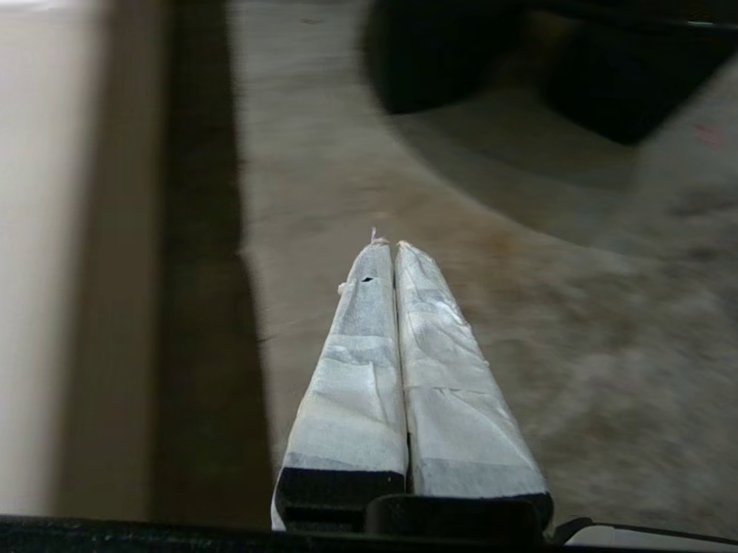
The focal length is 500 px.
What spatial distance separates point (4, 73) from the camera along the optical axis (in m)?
0.39

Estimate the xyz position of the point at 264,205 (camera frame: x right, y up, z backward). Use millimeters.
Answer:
(-185, 125, -873)

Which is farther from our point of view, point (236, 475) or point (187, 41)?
point (187, 41)

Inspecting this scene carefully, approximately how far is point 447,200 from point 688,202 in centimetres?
47.5

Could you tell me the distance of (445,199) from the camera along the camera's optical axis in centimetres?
92.0

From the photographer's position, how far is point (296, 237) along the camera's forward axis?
2.760ft

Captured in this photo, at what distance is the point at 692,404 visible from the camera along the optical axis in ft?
2.52

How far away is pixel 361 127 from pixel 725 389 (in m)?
0.76

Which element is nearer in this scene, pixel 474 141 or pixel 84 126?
pixel 84 126

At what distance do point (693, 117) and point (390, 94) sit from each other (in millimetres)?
673

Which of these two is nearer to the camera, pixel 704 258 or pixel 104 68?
pixel 104 68

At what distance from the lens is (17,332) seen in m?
0.28

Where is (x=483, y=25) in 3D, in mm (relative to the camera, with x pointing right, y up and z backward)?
(209, 464, -936)

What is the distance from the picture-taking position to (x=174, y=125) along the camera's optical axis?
0.96 meters

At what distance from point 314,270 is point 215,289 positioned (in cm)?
16.0

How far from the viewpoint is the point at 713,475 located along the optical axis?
0.72 meters

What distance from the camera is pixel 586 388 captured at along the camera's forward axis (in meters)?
0.76

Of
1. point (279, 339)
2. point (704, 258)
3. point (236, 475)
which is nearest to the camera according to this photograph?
point (236, 475)

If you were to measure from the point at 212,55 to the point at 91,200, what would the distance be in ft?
2.80

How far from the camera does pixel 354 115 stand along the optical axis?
3.305 ft

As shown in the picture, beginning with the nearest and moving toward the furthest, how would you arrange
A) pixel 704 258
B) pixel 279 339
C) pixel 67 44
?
1. pixel 67 44
2. pixel 279 339
3. pixel 704 258

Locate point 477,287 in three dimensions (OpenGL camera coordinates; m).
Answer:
(0.176, -0.019, -0.831)

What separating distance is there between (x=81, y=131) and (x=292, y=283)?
45.2 centimetres
